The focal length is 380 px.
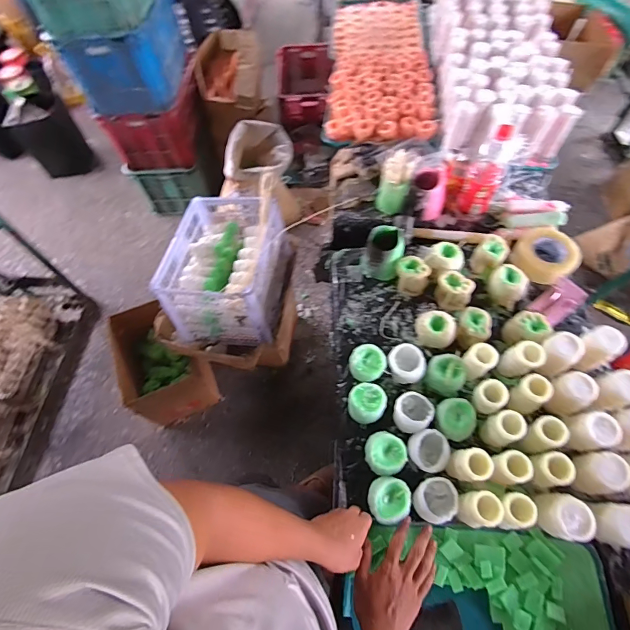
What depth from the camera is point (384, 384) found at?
840 mm

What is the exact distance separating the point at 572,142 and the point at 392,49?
1.343 meters

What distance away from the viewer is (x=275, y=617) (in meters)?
0.392

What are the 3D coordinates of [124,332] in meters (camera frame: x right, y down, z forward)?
(-0.700, 0.065, 1.399)

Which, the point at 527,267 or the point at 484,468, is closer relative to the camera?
the point at 484,468

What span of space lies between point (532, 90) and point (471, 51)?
0.241 m

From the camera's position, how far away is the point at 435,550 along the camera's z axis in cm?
64.6

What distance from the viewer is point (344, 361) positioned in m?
0.850

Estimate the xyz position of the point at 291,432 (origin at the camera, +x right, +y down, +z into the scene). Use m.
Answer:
(-0.090, 0.444, 1.441)

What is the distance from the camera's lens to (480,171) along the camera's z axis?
3.029 feet

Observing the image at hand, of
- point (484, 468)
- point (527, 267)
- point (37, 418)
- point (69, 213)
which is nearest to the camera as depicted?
point (484, 468)

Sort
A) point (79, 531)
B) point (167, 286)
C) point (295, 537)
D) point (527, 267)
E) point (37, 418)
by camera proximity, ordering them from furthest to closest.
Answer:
point (37, 418) → point (167, 286) → point (527, 267) → point (295, 537) → point (79, 531)

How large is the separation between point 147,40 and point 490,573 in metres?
1.752

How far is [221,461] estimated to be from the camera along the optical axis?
1.391m

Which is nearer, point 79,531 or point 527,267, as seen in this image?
point 79,531

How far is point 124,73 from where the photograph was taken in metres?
1.343

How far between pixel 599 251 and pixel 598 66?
27.55 inches

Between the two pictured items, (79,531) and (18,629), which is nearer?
(18,629)

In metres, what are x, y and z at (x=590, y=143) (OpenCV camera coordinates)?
(1.454, -0.907, 2.013)

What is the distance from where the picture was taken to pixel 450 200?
3.307 feet

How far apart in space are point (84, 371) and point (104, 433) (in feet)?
0.931

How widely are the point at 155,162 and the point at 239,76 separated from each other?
0.550 m

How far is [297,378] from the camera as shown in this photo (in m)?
1.501
